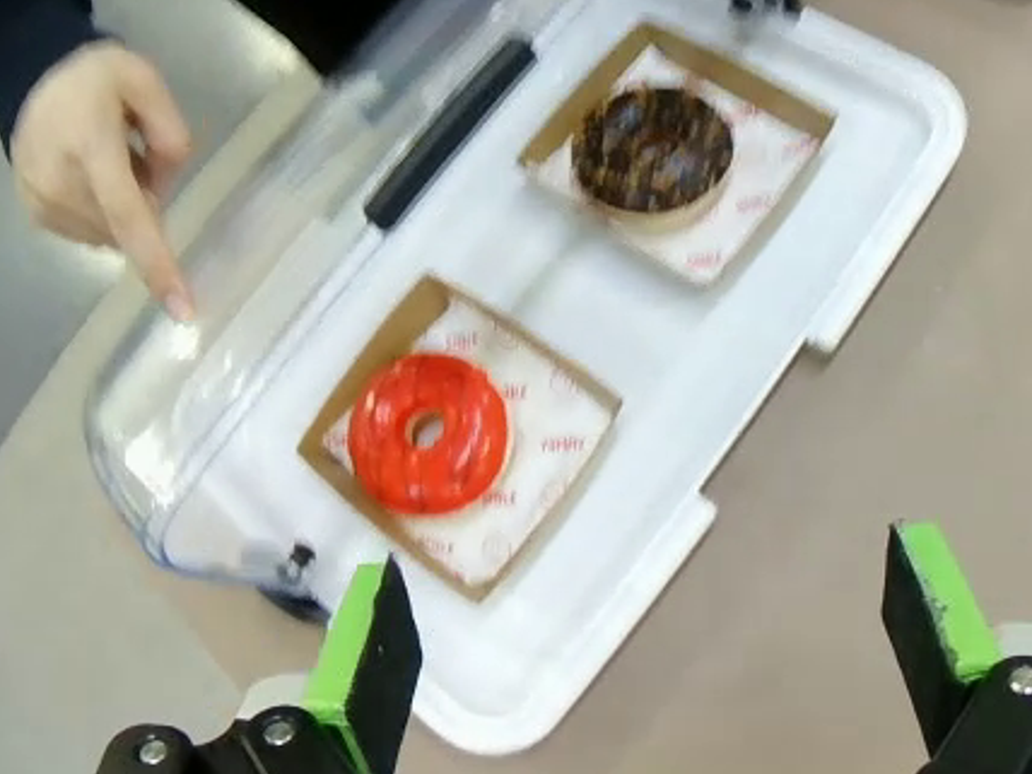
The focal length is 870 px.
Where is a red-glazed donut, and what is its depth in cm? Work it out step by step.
Pixel: (430, 420)
Endpoints: (427, 353), (427, 512)
Size in pixels = 512 - 353 = 159 px
Physical size ≈ 8.5 cm
Distance from the camera = focal length · physical size / size in pixels = 870 · 8.5 / 159 = 46.5 cm
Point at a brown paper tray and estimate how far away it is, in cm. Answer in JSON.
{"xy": [430, 295], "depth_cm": 49.0}
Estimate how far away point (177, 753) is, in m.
0.084
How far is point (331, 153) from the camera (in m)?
0.352
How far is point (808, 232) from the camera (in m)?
0.478
